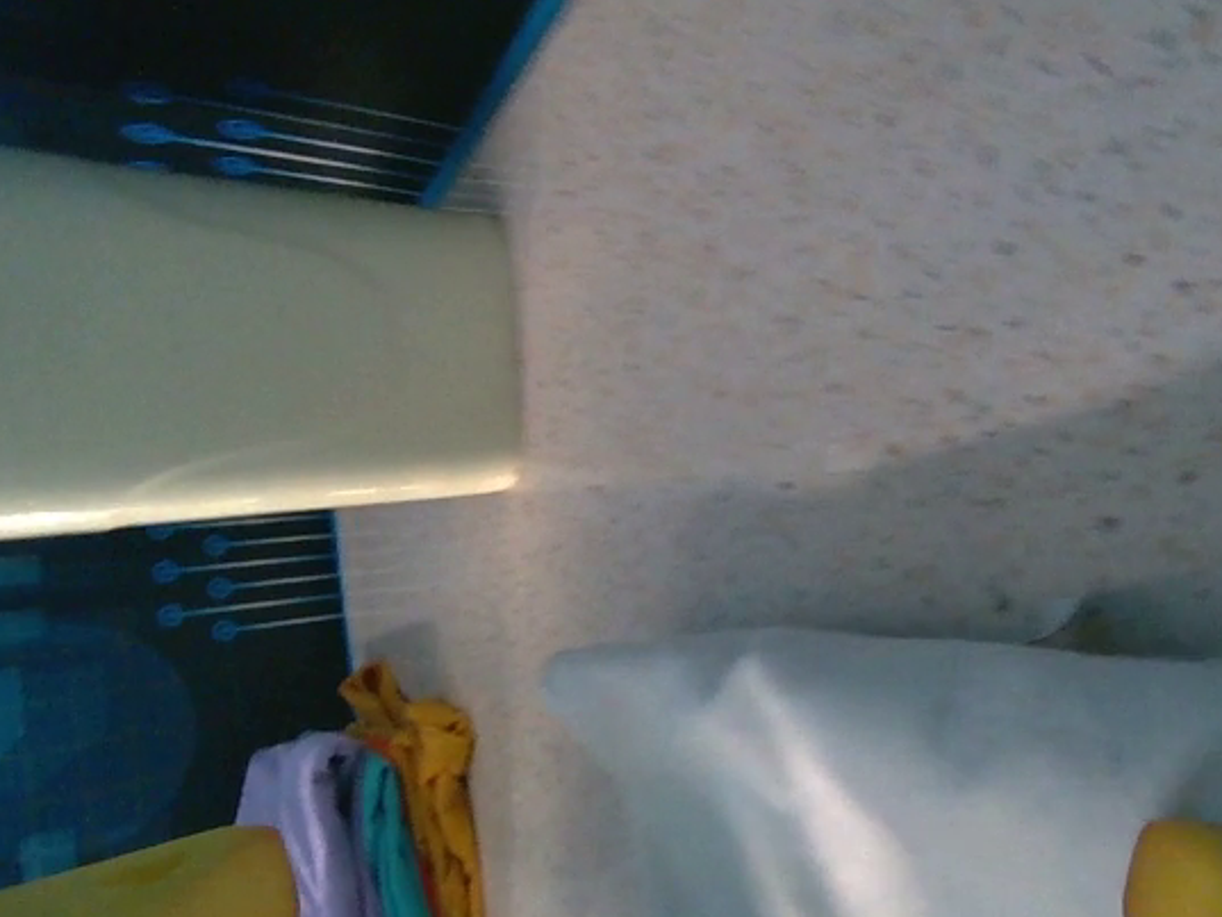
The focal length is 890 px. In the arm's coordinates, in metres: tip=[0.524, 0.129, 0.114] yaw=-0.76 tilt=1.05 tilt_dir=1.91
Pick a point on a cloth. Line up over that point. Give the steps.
Cloth: at (426, 736)
Going straight down, the gripper lands at: (1089, 760)
Gap right in the picture ≈ -0.401 m
Gap up in the picture ≈ -0.092 m (measured in the arm's xy plane; from this camera angle, the point appears above the landing spot)
Picture right, in the arm's axes = (cos(yaw), sin(yaw)) = (cos(-0.76), sin(-0.76)) = (0.725, -0.689)
Picture up, in the arm's axes = (-sin(yaw), cos(yaw)) = (0.689, 0.725)
Move = gap right · picture right + gap up · picture up = -0.401 · (0.725, -0.689) + (-0.092) · (0.689, 0.725) = (-0.354, 0.210) m
New position = tip + move = (0.524, 0.129) + (-0.354, 0.210) = (0.170, 0.339) m
Distance to move = √((-0.354)² + 0.210²) = 0.412 m
Already lined up (within 0.02 m)? 0.412 ≥ 0.02, so no
